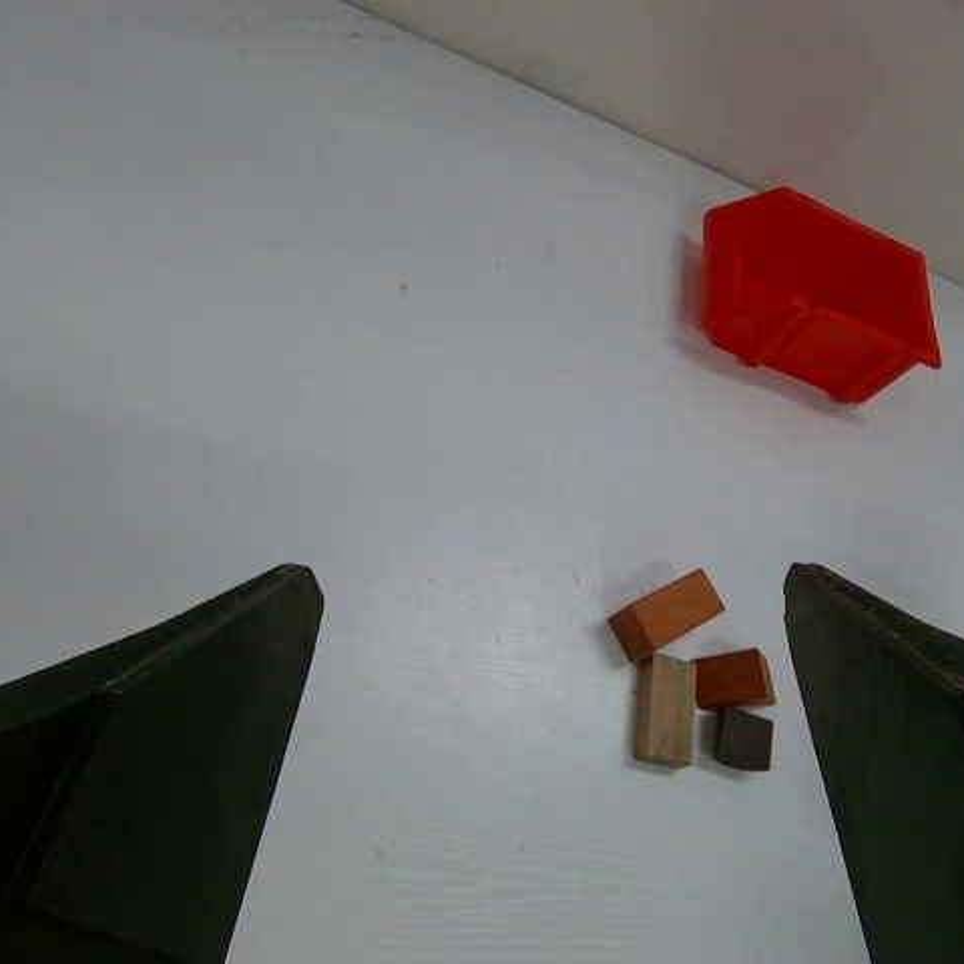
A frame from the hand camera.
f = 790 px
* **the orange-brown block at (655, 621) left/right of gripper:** right
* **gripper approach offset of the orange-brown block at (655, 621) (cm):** 14.3
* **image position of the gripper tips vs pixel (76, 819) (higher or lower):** higher
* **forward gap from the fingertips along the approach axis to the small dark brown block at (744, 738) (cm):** 9.4
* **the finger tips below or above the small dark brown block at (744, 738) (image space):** above
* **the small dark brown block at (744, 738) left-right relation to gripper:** right
